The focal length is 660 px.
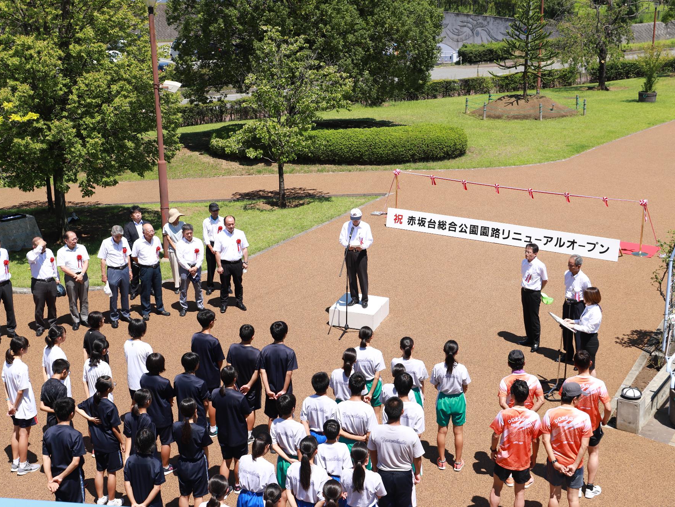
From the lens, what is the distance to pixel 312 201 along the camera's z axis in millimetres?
21317

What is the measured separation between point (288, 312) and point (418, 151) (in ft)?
48.2

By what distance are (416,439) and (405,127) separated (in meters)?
22.0

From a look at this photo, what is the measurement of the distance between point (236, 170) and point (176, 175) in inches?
91.7

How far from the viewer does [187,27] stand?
27020mm

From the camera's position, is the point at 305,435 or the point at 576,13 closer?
the point at 305,435

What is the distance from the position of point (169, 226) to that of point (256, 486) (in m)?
8.41

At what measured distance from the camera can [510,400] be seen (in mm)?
7038

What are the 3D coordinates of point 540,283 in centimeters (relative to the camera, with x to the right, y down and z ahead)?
(336, 50, 1076)

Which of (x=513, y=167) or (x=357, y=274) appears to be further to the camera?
(x=513, y=167)

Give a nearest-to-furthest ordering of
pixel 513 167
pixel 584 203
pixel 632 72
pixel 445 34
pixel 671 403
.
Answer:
pixel 671 403 < pixel 584 203 < pixel 513 167 < pixel 632 72 < pixel 445 34

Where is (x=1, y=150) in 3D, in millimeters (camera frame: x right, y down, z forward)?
(-7848, -2413, 15481)

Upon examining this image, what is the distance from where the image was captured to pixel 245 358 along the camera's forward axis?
7.88 metres

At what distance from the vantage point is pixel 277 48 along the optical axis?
67.9 feet

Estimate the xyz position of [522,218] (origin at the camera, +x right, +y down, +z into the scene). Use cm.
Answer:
(516, -99, 1820)

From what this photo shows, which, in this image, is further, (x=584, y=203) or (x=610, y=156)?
(x=610, y=156)

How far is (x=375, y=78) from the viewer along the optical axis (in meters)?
29.3

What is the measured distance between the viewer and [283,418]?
6422mm

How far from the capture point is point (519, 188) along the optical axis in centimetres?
2112

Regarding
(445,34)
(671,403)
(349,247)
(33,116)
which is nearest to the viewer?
(671,403)

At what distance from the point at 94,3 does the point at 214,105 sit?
65.8 ft

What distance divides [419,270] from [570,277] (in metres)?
4.92

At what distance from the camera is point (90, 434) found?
7.47 m
